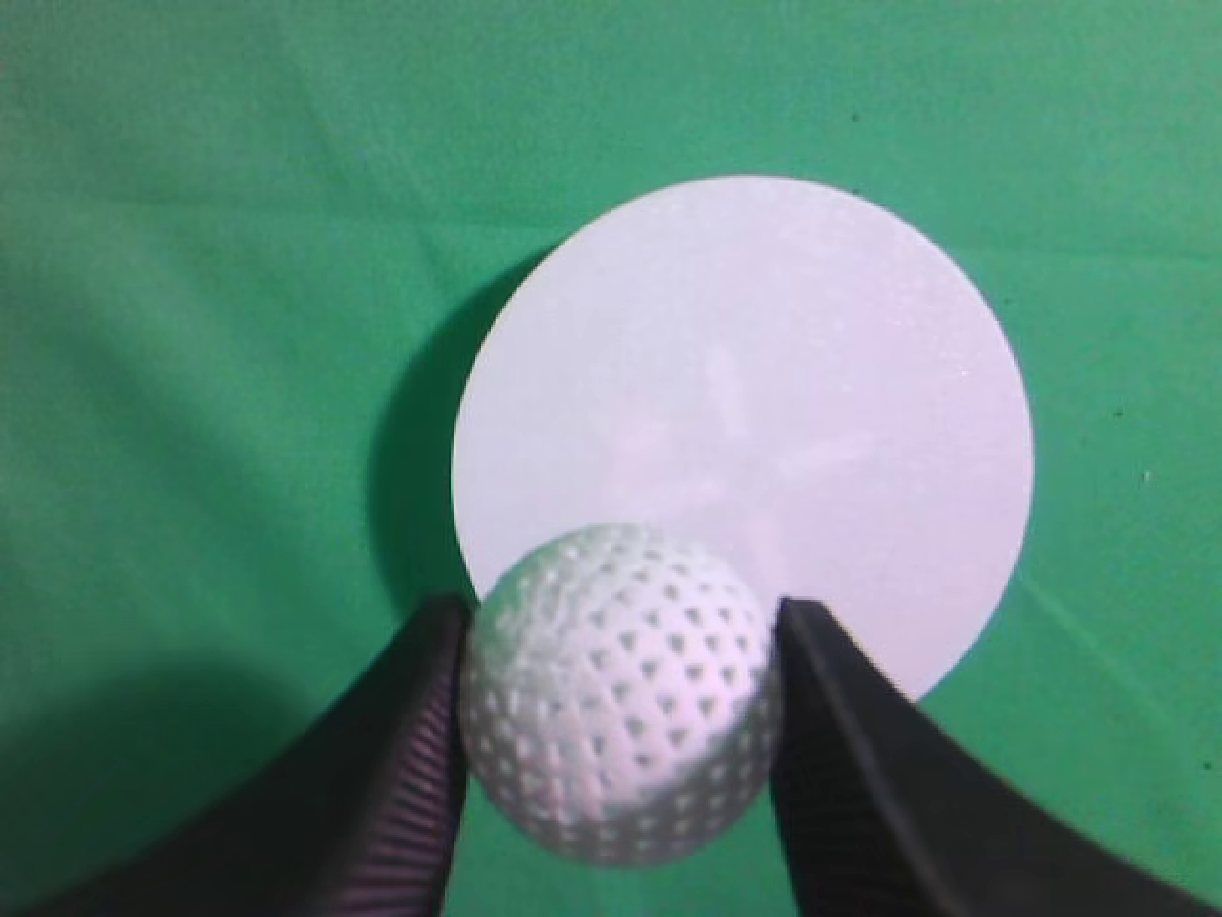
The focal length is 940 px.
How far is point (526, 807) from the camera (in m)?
0.10
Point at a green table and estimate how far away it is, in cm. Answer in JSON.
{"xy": [172, 289], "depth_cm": 20.7}
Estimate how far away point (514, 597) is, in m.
0.10
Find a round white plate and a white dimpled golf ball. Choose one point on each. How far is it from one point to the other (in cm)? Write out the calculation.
Round white plate: pixel (766, 383), depth ~ 19.3 cm
White dimpled golf ball: pixel (623, 694), depth ~ 9.5 cm
Gap across the image ~ 4.7 cm
Depth gap = 19.3 - 9.5 = 9.8 cm
Distance = sqrt(gap across the image**2 + depth gap**2) = sqrt(4.7**2 + 9.8**2) = 10.9 cm
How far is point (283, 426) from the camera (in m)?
0.21
